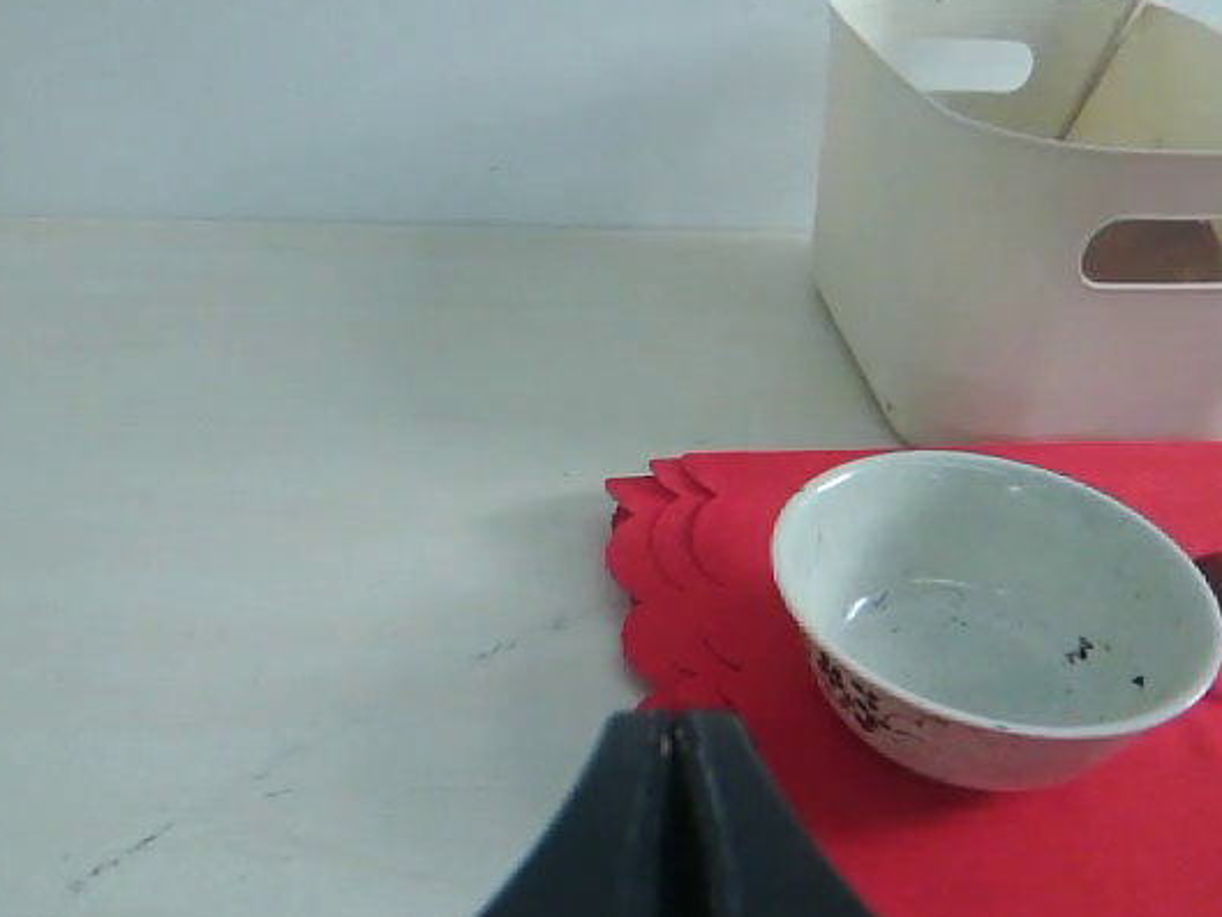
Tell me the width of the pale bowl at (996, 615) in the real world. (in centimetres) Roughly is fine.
About 11 centimetres.
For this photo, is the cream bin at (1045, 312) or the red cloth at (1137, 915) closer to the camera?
The red cloth.
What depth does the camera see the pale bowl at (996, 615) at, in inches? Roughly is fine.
About 16 inches.
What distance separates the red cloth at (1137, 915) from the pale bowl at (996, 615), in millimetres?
About 116 millimetres.
